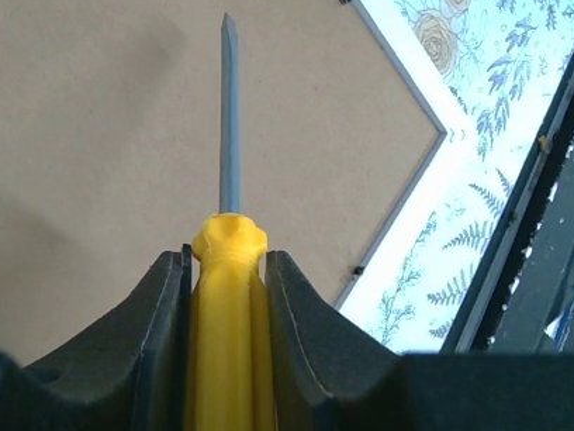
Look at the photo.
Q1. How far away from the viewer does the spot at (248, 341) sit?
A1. It's roughly 0.116 m from the lens.

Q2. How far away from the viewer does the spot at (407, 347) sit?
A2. It's roughly 0.336 m from the lens.

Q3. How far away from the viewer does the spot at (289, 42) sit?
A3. It's roughly 0.253 m from the lens.

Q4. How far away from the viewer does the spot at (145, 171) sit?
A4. It's roughly 0.214 m from the lens.

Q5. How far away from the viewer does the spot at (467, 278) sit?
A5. It's roughly 0.366 m from the lens.

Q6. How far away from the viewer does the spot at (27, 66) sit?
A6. It's roughly 0.187 m from the lens.

